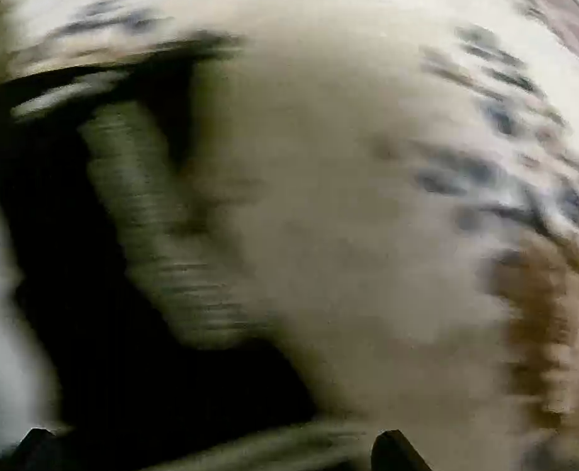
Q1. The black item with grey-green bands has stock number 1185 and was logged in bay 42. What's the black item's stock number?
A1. The black item's stock number is 1185.

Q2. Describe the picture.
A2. A blurry close-up shows a black item with grey-green bands, possibly fabric, on a cream surface with blue and brown patterning, with dark gripper tips at the bottom edge.

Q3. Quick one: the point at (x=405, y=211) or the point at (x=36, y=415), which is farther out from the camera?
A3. the point at (x=405, y=211)

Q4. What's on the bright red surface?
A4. The surface is cream, not red.

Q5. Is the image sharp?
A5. No, it's very blurry.

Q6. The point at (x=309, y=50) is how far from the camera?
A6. 0.266 meters

